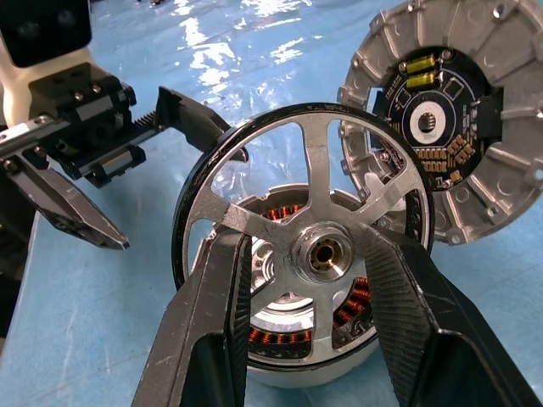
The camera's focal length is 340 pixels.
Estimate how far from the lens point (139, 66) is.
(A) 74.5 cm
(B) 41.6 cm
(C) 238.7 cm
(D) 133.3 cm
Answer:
B
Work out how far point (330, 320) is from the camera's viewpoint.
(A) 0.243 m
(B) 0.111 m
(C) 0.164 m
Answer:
B
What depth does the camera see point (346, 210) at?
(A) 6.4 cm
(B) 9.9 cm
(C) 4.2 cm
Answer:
B
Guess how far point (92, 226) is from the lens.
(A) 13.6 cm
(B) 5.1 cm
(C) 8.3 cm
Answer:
A
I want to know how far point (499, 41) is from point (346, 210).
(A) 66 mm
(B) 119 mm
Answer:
A
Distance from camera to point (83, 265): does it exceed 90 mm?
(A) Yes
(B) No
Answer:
A
